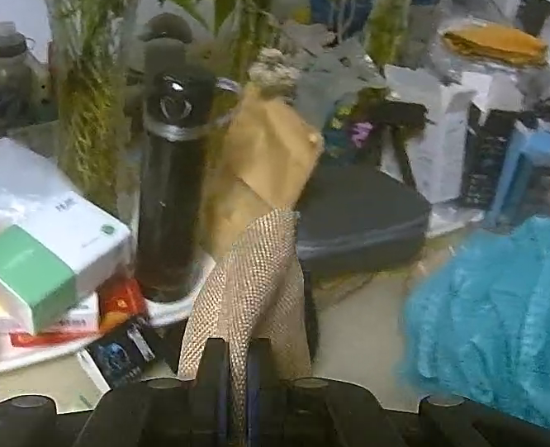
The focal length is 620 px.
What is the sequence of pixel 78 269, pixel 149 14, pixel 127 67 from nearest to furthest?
pixel 78 269 < pixel 127 67 < pixel 149 14

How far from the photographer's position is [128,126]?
0.665 meters

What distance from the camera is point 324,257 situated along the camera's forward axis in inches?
25.17

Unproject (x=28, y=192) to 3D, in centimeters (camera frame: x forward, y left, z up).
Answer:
(60.0, 25.6, 3.2)

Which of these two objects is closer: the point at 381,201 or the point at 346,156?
the point at 381,201

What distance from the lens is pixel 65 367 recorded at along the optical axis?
0.532m

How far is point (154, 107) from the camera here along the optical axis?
1.715ft

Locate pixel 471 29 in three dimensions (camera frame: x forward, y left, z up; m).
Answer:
(1.005, -0.349, 0.339)

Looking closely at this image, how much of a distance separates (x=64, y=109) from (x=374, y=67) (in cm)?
45.5

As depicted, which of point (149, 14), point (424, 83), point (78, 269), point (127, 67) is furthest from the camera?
point (149, 14)

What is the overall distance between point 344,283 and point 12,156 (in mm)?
407

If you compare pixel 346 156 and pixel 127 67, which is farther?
pixel 346 156

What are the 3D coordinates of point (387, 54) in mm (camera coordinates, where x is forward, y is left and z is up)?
(882, -170, 250)

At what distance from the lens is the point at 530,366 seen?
0.215 metres

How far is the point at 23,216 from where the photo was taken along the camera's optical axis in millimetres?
572

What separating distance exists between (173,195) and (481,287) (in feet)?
1.246

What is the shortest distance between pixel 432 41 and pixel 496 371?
87.4 centimetres

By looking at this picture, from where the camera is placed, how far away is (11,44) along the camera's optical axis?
0.891m

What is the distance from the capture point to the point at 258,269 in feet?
0.460

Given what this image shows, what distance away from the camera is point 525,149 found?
0.771 metres

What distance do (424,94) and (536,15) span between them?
0.809m

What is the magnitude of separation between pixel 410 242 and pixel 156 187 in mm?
303

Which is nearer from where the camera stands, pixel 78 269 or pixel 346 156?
pixel 78 269
